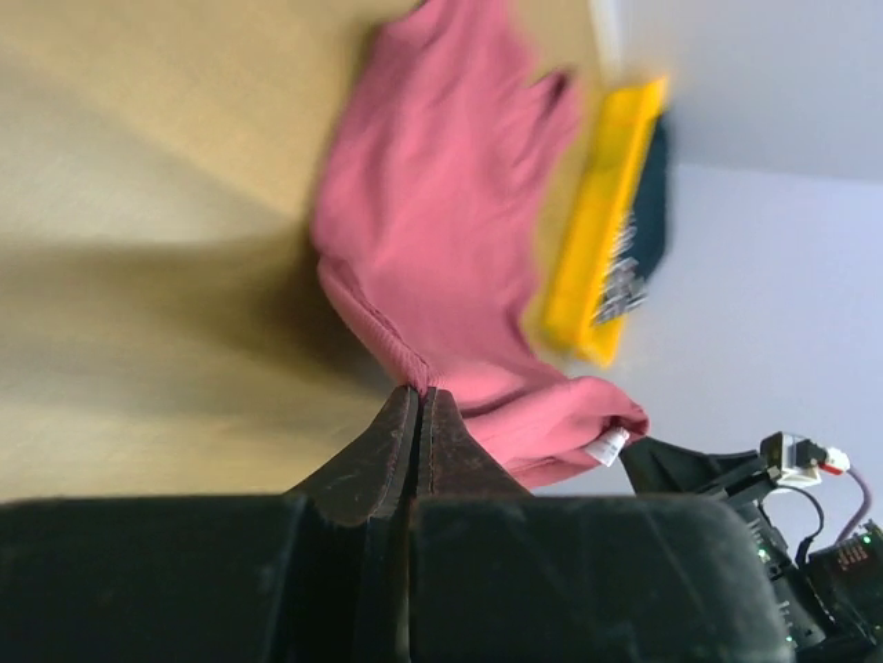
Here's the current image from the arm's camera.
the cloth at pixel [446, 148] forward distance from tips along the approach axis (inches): 10.6
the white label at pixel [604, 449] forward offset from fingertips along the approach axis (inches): 5.1
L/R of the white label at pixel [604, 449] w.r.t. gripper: right
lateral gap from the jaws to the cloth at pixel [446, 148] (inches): right 0.3
